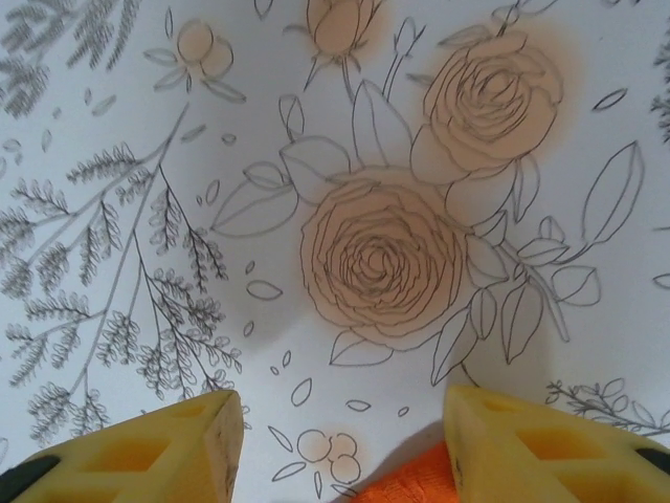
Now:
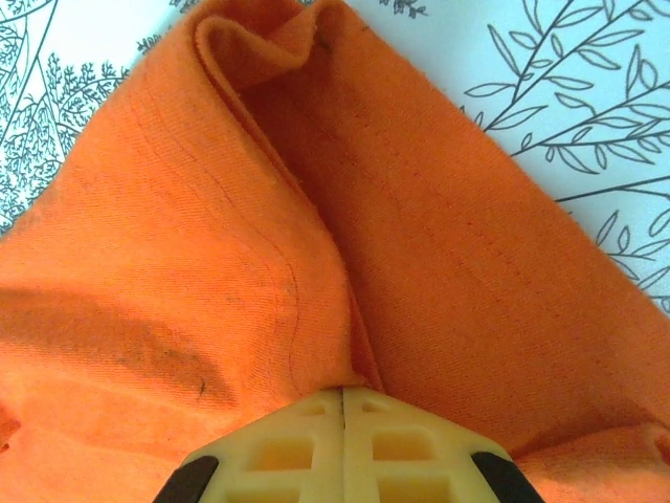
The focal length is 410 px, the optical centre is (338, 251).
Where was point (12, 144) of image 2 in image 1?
out of view
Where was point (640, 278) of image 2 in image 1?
out of view
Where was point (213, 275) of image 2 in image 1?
out of view
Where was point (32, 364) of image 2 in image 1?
out of view
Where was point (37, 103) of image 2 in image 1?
out of view
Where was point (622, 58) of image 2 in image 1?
out of view
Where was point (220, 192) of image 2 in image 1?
out of view
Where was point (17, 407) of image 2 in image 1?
out of view
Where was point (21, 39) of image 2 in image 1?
out of view
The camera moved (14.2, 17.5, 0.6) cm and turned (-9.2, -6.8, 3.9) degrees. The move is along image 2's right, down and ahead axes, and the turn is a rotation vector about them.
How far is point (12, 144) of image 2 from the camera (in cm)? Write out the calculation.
Match in image 1: out of view, so can't triangulate
Depth by eye ≈ 12.5 cm
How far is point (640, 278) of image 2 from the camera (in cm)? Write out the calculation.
Match in image 1: out of view, so can't triangulate
Depth by eye ≈ 7.0 cm
